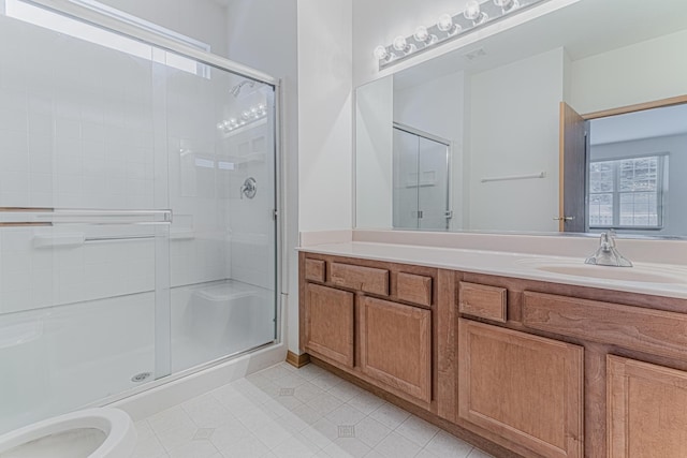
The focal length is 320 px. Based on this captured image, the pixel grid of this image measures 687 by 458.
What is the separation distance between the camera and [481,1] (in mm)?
1771

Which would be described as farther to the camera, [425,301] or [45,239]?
[45,239]

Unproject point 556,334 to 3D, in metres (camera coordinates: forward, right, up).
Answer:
(1.08, 0.71, -0.35)

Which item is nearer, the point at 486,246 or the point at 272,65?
the point at 486,246

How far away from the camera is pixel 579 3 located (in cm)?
150

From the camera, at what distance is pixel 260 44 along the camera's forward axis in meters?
2.40

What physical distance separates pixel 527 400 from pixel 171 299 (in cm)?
195

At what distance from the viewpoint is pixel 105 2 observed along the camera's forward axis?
2.40m

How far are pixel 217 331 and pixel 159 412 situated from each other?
2.05 feet

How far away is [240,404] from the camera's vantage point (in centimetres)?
170

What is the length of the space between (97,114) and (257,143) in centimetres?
98

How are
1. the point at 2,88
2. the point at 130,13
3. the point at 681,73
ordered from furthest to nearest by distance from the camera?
the point at 130,13 > the point at 2,88 > the point at 681,73

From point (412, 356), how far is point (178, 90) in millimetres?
2110

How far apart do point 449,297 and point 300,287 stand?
1.06 metres

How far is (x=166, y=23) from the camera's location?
263 centimetres

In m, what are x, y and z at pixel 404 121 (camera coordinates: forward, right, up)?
(2.21, 0.42, 0.74)

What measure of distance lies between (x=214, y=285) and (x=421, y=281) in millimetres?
1682

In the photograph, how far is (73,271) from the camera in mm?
1946

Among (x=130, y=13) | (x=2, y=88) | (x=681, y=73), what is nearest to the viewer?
(x=681, y=73)

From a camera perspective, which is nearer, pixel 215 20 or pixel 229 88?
pixel 229 88

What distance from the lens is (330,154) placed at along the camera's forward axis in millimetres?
2279

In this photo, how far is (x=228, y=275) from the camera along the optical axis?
2469 mm

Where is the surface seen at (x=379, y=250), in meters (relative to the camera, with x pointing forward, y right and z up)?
(1.88, 0.21, -0.13)
